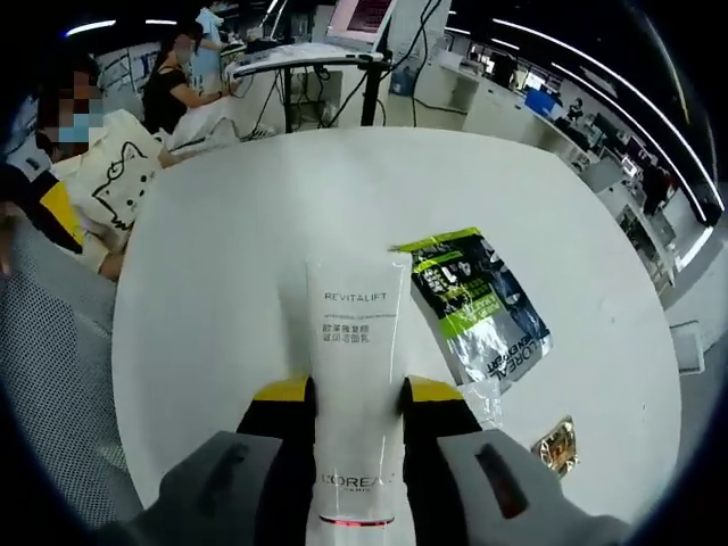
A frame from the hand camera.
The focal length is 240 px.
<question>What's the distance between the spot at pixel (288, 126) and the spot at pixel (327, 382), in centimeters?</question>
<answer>Close to 165.4 centimeters.</answer>
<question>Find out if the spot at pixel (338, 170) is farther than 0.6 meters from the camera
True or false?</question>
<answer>false</answer>
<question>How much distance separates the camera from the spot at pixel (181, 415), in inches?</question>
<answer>The depth is 4.5 inches.</answer>
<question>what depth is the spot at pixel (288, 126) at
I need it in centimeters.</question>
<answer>It's about 132.2 centimeters away.</answer>
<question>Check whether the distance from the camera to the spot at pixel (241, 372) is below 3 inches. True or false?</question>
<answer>false</answer>
